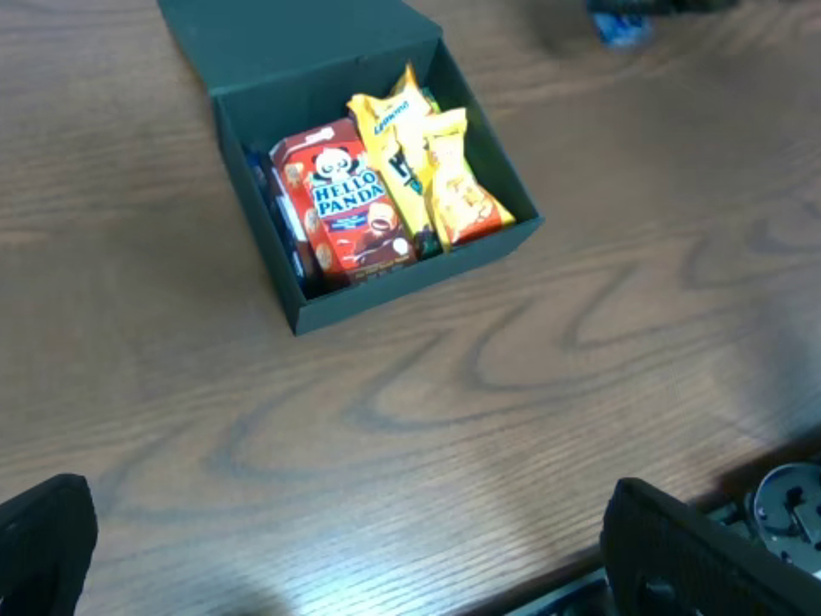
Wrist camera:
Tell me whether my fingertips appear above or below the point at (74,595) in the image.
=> Above
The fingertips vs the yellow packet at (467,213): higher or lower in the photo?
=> Lower
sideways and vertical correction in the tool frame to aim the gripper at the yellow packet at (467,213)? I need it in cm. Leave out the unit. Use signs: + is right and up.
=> 9.6, -5.2
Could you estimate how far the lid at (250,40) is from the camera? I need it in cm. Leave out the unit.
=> 45.1
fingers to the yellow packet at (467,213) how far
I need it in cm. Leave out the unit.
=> 36.7
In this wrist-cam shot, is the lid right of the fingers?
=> Nope
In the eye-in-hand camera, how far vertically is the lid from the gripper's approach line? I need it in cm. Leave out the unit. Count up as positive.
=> 7.0
